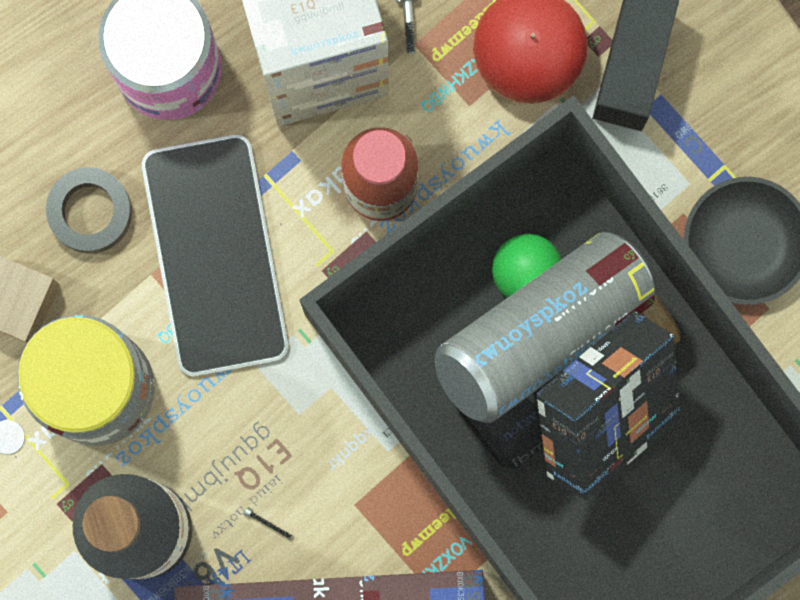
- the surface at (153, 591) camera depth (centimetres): 199
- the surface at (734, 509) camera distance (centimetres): 199
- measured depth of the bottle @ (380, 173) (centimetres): 187
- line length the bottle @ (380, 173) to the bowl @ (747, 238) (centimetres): 26
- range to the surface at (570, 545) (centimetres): 199
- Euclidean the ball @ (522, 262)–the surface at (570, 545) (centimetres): 18
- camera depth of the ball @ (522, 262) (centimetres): 196
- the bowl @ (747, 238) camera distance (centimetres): 200
